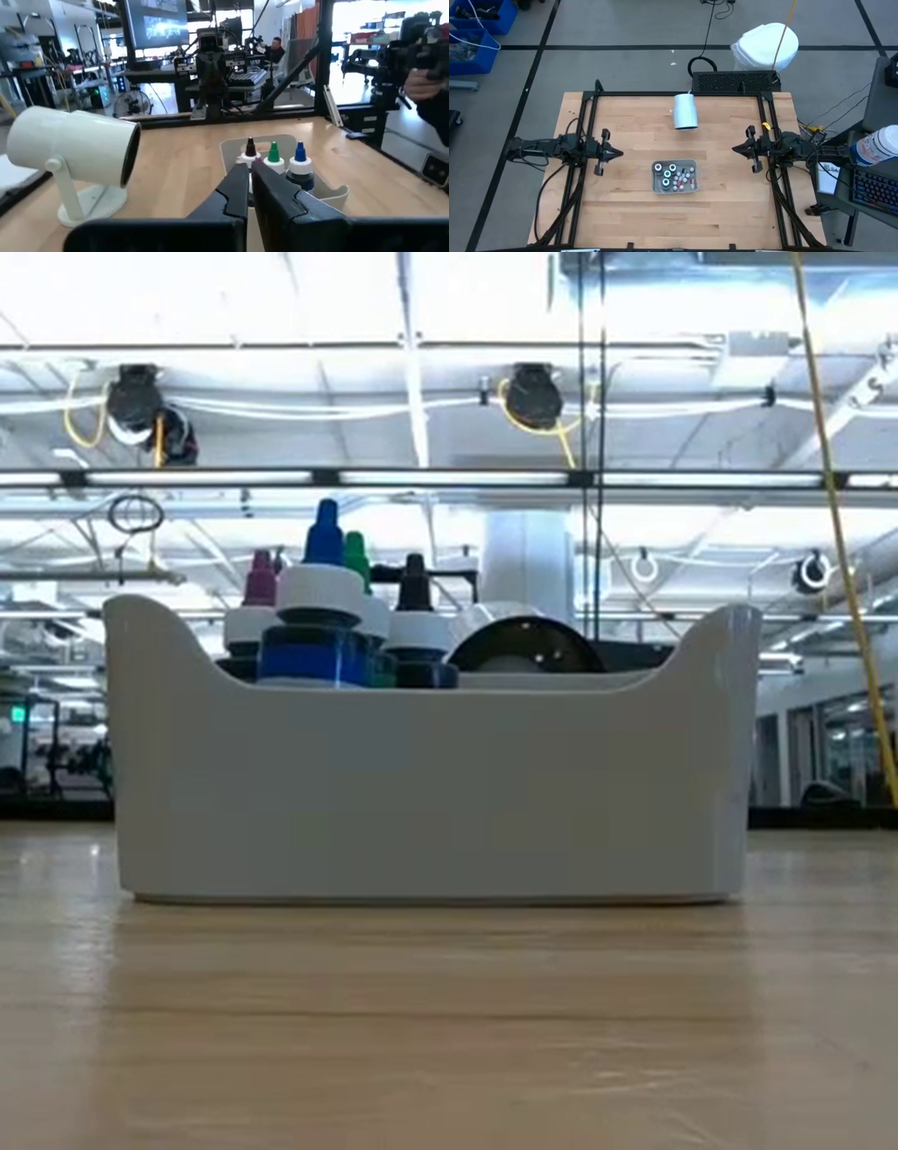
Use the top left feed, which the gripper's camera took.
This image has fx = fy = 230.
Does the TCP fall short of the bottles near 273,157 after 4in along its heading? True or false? True
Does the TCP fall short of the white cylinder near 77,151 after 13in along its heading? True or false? False
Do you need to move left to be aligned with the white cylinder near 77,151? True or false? True
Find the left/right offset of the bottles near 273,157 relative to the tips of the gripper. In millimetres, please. My estimate is 50mm right.
